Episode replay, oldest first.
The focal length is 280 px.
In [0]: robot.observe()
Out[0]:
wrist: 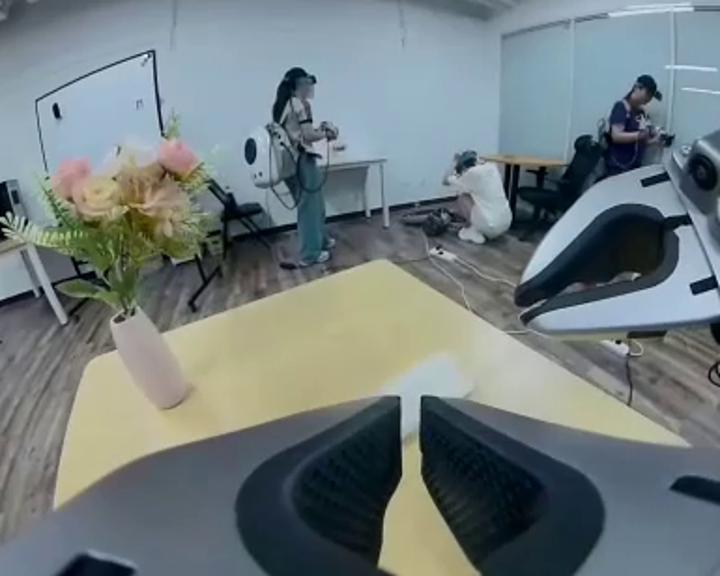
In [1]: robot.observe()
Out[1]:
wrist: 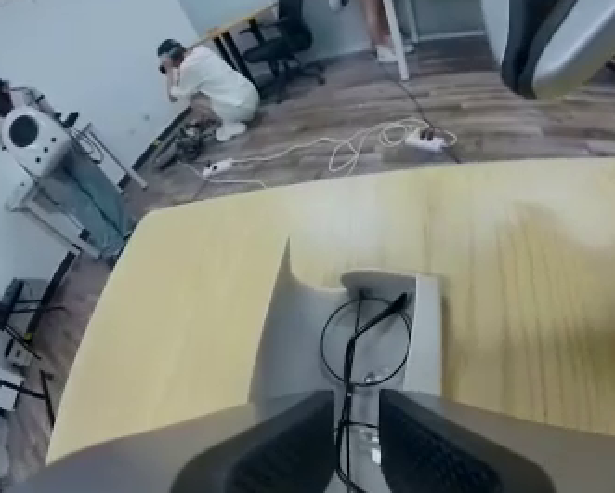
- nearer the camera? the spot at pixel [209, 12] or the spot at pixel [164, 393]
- The spot at pixel [164, 393]
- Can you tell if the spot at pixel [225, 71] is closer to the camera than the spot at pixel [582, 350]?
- No
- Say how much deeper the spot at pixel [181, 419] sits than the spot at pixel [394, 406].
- Approx. 0.10 meters
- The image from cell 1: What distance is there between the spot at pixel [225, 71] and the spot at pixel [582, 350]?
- Approx. 2.52 meters
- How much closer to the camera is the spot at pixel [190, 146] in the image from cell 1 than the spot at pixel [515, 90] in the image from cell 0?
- 0.46 meters
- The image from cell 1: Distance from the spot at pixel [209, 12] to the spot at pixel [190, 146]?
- Approx. 1.89 meters
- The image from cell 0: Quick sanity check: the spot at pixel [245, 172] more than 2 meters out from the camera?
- Yes
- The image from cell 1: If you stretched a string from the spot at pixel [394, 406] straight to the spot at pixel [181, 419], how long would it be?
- Approx. 0.18 meters
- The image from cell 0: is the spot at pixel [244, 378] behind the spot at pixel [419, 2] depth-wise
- No
